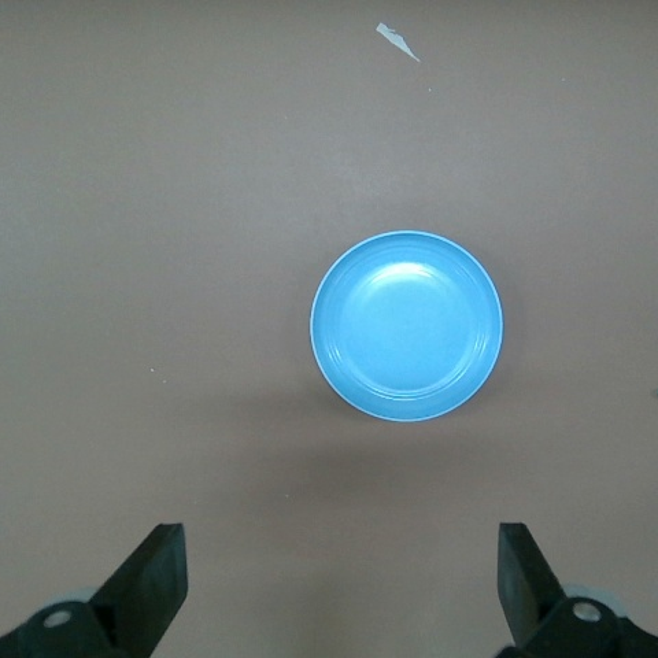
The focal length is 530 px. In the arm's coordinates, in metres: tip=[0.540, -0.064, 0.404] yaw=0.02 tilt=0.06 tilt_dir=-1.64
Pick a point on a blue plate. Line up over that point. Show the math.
Blue plate: pixel (407, 325)
Going straight down, the gripper lands at: (369, 336)
Offset right in the picture ≈ 0.040 m
Offset up in the picture ≈ 0.011 m
Picture right, in the arm's axes = (cos(yaw), sin(yaw)) = (cos(0.02), sin(0.02)) = (1.000, 0.020)
Picture up, in the arm's axes = (-sin(yaw), cos(yaw)) = (-0.020, 1.000)
Move = offset right * picture right + offset up * picture up = 0.040 * (1.000, 0.020) + 0.011 * (-0.020, 1.000) = (0.040, 0.012) m
Target = tip + move = (0.540, -0.064) + (0.040, 0.012) = (0.580, -0.052) m
Length of the move = sqrt(0.040^2 + 0.012^2) = 0.042 m
Already lined up (within 0.02 m)? 0.042 >= 0.02, so no
